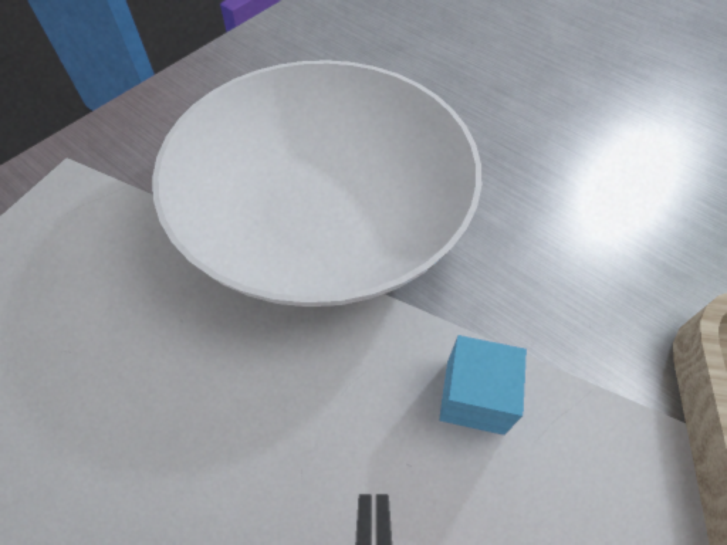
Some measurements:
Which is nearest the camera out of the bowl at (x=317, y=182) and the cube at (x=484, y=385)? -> the cube
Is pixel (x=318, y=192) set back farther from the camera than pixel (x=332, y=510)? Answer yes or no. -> yes
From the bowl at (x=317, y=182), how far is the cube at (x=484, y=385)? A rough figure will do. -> 0.16 m
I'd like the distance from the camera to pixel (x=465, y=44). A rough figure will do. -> 0.40 m
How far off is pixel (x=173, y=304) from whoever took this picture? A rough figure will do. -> 0.27 m
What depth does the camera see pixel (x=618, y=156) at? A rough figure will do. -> 0.34 m
